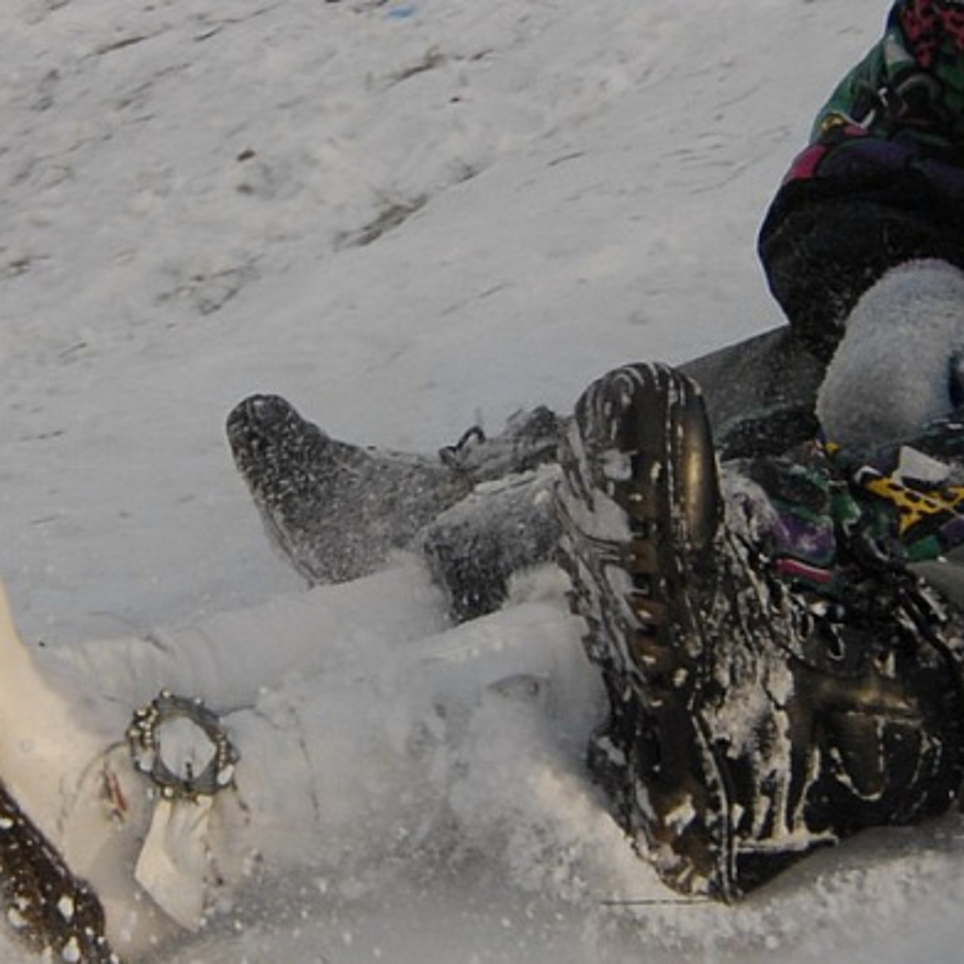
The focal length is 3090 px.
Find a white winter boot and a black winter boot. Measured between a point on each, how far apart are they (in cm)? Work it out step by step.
White winter boot: pixel (72, 782), depth ≈ 146.6 cm
Black winter boot: pixel (748, 657), depth ≈ 149.7 cm
Offset in the image plane ≈ 32.6 cm
Depth offset = 149.7 − 146.6 = 3.1 cm
Straight-line distance = √(offset in the image plane² + depth offset²) = √(32.6² + 3.1²) = 32.7 cm
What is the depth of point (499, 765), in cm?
152.4
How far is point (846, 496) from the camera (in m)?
1.678
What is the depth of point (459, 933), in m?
1.544
